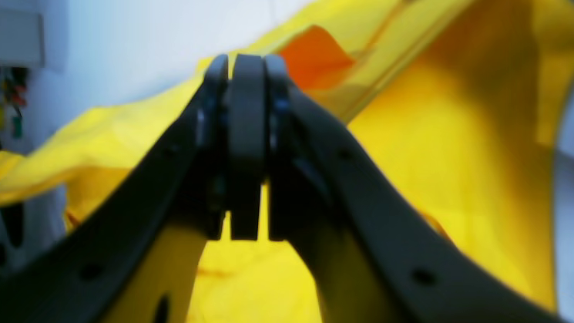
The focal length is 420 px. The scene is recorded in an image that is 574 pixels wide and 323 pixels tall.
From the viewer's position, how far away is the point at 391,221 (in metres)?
0.070

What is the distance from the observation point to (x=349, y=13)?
0.226 meters

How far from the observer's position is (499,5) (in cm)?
17.4

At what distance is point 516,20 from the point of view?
172mm

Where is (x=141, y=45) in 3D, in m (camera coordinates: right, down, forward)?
(-0.158, -0.126, 0.438)

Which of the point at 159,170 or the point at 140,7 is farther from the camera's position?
the point at 140,7

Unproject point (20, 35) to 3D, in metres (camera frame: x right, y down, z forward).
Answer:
(-0.494, -0.231, 0.726)

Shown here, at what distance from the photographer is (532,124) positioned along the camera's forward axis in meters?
0.179

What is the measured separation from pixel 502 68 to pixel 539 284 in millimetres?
88

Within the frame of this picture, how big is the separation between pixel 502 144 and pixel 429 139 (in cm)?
3.1

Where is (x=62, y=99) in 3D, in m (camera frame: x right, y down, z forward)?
(-0.379, -0.103, 0.676)

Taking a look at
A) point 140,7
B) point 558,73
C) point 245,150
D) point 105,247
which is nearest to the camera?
point 105,247

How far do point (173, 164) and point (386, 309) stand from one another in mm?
44

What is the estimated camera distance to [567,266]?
17.7cm

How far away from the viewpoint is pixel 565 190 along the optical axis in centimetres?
17.5

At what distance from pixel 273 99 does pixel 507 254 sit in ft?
0.473

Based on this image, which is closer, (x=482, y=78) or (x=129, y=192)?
(x=129, y=192)

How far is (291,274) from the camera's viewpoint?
0.936ft

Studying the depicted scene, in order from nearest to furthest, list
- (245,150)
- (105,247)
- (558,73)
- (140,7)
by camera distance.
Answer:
(105,247), (245,150), (558,73), (140,7)

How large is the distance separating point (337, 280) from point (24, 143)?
40.48 inches

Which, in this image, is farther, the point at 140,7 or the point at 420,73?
the point at 140,7

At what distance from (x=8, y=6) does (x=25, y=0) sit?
0.033m

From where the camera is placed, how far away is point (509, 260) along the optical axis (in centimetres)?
18.9
